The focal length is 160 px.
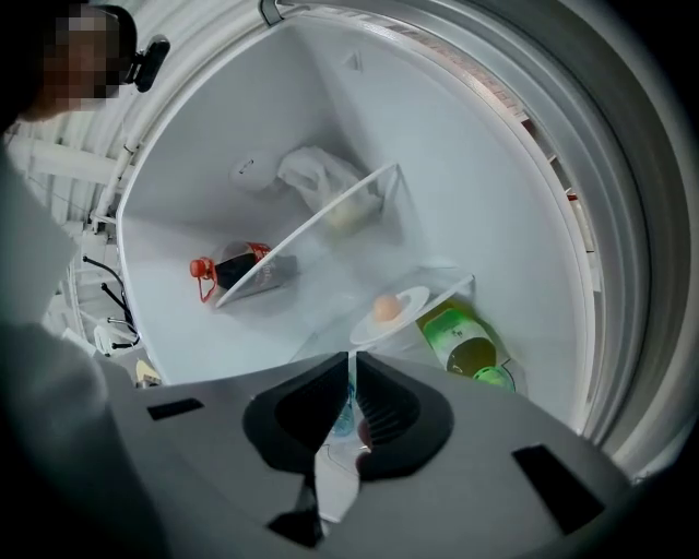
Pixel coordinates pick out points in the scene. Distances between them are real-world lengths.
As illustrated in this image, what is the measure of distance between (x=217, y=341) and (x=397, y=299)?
32.2 cm

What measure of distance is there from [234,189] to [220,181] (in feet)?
0.138

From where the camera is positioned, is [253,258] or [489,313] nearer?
[489,313]

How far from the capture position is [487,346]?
7.54 inches

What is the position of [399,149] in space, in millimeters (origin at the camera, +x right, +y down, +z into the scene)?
(63, -164, 176)

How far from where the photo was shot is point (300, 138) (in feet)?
0.925

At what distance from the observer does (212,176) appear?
0.770 ft

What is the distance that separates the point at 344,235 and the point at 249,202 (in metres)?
0.283

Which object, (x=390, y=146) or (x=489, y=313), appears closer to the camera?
(x=390, y=146)

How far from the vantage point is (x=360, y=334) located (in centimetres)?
25.4

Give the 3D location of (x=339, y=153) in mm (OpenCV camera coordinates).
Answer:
(-26, -294, 338)

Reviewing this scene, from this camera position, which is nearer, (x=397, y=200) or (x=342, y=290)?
(x=397, y=200)

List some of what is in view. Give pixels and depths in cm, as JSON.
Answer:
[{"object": "plate", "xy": [372, 329], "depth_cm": 25.1}]

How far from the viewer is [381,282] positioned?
502 millimetres

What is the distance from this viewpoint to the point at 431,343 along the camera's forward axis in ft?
0.846

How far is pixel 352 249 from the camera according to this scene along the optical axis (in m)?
0.506

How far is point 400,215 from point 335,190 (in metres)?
0.149

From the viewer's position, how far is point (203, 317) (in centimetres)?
23.6
